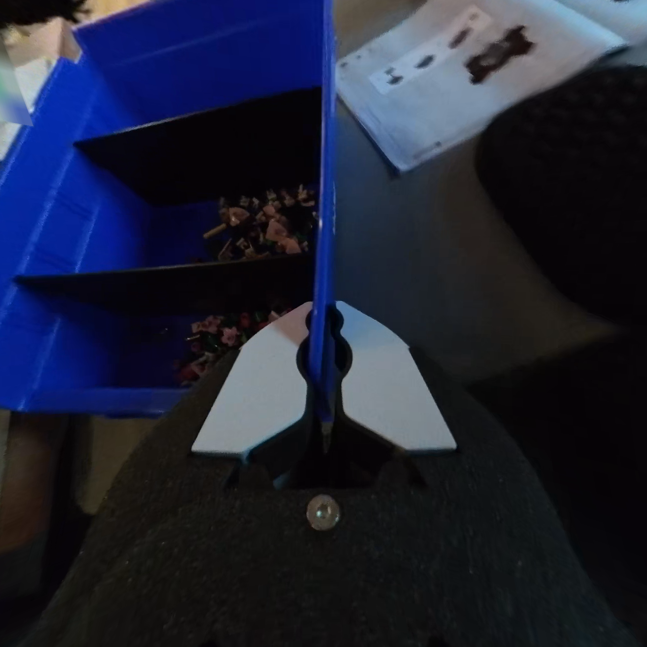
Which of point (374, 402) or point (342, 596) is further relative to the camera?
point (374, 402)

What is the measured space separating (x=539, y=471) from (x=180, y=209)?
33.9 centimetres

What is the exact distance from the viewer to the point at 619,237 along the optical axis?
0.156m

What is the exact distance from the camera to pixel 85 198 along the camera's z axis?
213 millimetres

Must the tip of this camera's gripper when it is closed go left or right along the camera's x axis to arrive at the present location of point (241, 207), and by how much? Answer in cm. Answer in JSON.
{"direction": "left", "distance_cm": 7.2}

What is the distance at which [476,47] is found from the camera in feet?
0.811

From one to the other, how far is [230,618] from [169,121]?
24.8cm

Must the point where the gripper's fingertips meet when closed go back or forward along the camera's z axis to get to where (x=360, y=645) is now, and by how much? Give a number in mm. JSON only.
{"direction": "back", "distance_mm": 108}

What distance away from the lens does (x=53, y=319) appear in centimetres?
18.6

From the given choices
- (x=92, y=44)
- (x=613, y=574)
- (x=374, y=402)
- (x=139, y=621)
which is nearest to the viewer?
(x=139, y=621)

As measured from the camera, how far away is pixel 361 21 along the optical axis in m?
0.305

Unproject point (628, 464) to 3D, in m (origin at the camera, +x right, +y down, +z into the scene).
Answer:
(0.155, 0.072, 0.138)

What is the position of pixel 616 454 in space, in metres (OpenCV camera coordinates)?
(0.152, 0.068, 0.141)

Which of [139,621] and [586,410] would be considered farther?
[586,410]

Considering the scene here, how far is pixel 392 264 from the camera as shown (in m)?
0.205

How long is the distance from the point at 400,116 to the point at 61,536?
0.440 m

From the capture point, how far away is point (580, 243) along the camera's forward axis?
0.161 m

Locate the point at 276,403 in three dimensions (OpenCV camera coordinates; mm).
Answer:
(-13, 22, 76)

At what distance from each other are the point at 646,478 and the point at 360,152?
28.7 cm

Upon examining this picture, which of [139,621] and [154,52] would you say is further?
[154,52]

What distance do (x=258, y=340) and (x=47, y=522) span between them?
0.247 meters

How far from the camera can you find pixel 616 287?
0.151m

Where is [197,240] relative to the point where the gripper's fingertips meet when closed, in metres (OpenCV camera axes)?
(-0.113, -0.065, 0.098)

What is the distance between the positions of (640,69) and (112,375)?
1.443ft

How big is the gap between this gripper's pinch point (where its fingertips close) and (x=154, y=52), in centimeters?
26.3

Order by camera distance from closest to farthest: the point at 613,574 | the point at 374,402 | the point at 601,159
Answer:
the point at 374,402 → the point at 613,574 → the point at 601,159

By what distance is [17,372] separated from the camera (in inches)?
6.50
